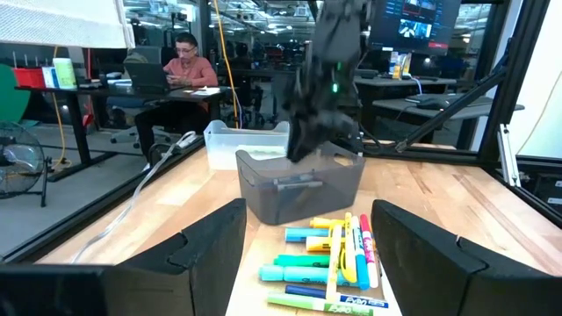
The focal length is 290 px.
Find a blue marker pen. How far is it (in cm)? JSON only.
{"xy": [301, 275], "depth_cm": 31.3}
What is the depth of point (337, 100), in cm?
42.2
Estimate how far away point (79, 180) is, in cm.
246.5
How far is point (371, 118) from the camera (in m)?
1.278
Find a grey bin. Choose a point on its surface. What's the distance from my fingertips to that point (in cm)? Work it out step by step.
Where the fingertips would meet: pixel (309, 211), depth ~ 11.0 cm
Grey bin: pixel (291, 192), depth ~ 41.5 cm
Ahead = object depth - fingertip depth = 41.5 - 11.0 = 30.5 cm
Right of the fingertips ~ 0.3 cm
Down from the fingertips ~ 2.7 cm
Total distance = sqrt(ahead**2 + right**2 + down**2) = sqrt(30.5**2 + 0.3**2 + 2.7**2) = 30.6 cm
